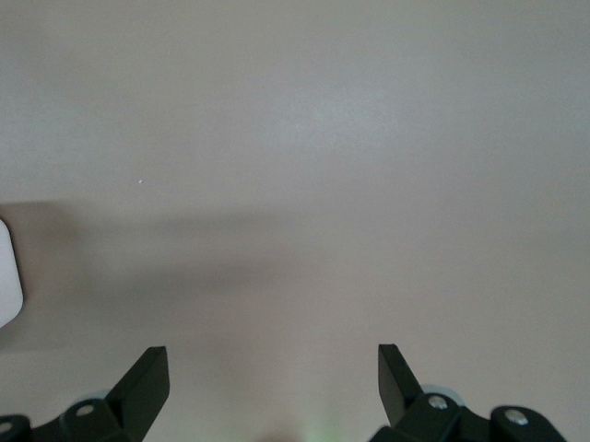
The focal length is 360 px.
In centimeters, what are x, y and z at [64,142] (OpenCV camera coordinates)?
(-37.4, -12.9, 56.9)

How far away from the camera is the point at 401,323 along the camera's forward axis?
646 mm

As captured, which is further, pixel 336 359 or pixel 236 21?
pixel 336 359

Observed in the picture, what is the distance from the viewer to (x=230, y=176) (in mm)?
588

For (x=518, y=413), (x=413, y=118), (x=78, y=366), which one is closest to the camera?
(x=518, y=413)

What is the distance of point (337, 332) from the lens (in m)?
0.64

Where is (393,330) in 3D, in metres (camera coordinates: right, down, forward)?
(0.175, 0.196, 0.647)

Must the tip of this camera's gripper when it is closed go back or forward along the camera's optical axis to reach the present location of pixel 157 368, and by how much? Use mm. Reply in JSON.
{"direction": "back", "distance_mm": 26}

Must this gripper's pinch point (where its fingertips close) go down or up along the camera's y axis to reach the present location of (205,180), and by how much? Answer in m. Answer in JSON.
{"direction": "up", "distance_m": 0.128}

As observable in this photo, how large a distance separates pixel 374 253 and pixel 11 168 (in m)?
0.62

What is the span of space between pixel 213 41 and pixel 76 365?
60.7 centimetres

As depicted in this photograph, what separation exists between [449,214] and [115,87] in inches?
23.05

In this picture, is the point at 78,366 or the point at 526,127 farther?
the point at 78,366

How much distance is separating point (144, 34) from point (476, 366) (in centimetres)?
81.1

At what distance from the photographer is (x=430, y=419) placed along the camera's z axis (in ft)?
0.32

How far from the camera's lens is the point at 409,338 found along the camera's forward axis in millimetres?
652

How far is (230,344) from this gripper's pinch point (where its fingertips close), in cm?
51.5

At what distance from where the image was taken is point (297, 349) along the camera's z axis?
0.65 m

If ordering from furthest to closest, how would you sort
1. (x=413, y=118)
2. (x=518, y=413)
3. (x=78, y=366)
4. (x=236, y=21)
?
1. (x=78, y=366)
2. (x=413, y=118)
3. (x=236, y=21)
4. (x=518, y=413)

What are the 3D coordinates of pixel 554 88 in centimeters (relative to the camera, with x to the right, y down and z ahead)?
(42.3, -22.0, 58.1)

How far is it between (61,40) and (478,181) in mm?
706

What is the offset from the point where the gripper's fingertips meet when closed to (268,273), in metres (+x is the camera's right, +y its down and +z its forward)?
(-0.039, 0.030, 0.456)

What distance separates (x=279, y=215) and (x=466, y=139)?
1.100ft

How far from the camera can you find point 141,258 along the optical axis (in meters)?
0.61

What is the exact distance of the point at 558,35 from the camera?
56.7 cm

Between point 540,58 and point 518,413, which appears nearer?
point 518,413

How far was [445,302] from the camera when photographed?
25.27 inches
